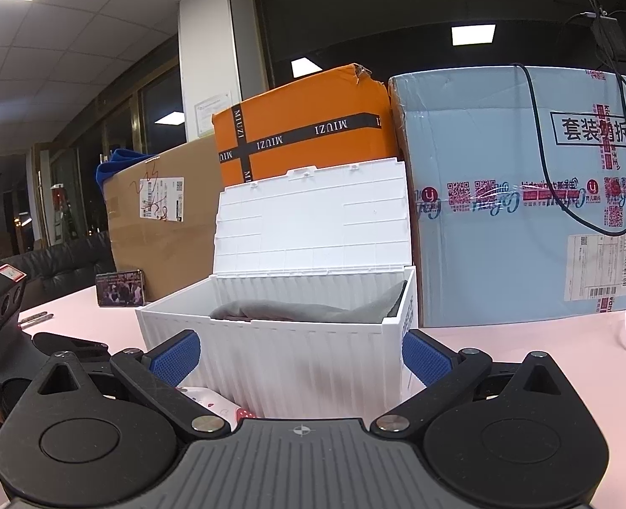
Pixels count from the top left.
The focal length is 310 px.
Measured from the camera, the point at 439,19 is 94.6 inches away.
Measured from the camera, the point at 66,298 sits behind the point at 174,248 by 8.0 inches.
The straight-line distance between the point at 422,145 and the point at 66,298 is 38.8 inches.
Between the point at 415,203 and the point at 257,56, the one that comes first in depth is the point at 415,203.
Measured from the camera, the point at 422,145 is 11.7 inches away.
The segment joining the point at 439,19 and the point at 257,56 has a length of 81.6 inches.
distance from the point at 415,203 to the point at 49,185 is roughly 199.9 inches
